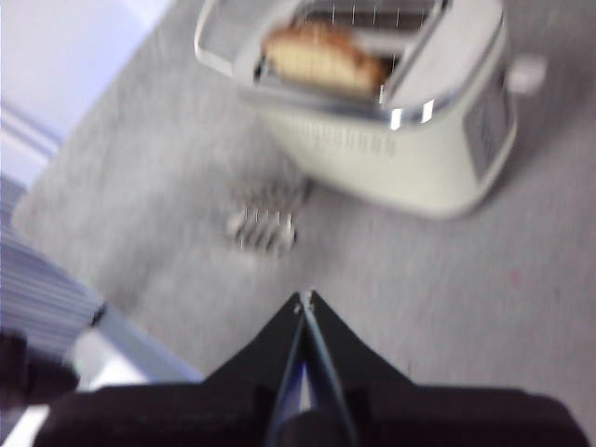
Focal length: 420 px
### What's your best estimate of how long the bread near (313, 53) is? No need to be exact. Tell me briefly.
The overall length of the bread near (313, 53) works out to 108 mm.

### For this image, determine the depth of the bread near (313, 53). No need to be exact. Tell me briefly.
The bread near (313, 53) sits 330 mm from the camera.

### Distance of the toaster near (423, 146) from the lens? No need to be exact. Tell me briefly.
The z-distance from the camera to the toaster near (423, 146) is 328 mm.

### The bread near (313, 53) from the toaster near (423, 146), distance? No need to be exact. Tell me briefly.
Measured point to point, the bread near (313, 53) and the toaster near (423, 146) are 113 mm apart.

